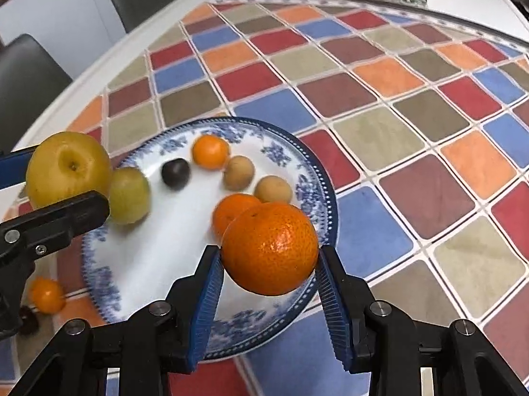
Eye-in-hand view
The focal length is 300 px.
Prompt: Of the statements the tangerine at [46, 294] is nearer or the orange at [271, 249] is nearer, regarding closeness to the lens, which one is an error?
Response: The tangerine is nearer.

Prompt: To push the tangerine at [46, 294] off the nearer of the photo's left and right edges, which side of it do I poke, left or right?
Response: Right.

Prompt: Project the centers of the orange at [271, 249] and the tangerine at [46, 294] onto the image's horizontal axis. Which end of the resulting interval, right or left, comes from the tangerine at [46, 294]?
Response: Left.

